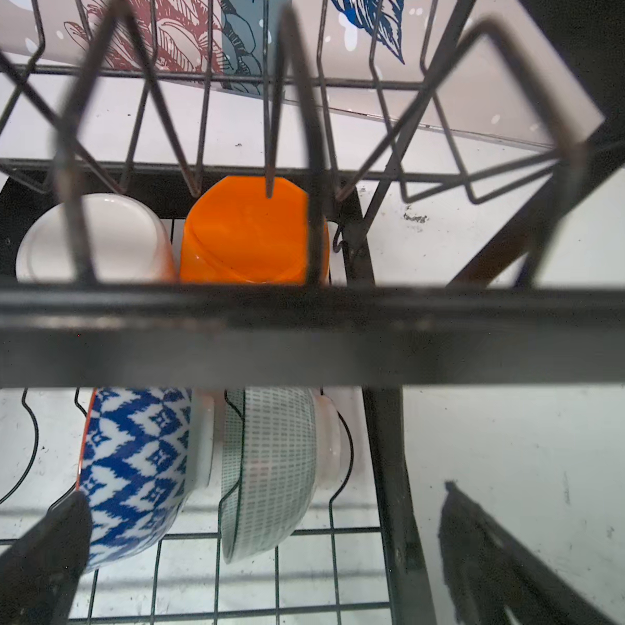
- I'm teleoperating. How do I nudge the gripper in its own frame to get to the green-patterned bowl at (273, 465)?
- 0.4 cm to the right; 4.1 cm down; 4.8 cm forward
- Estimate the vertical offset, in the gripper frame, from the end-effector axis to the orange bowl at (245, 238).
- 2.3 cm up
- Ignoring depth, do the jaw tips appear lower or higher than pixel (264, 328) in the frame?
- lower
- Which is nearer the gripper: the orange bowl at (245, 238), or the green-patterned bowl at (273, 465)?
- the green-patterned bowl
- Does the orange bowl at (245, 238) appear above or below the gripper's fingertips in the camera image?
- above
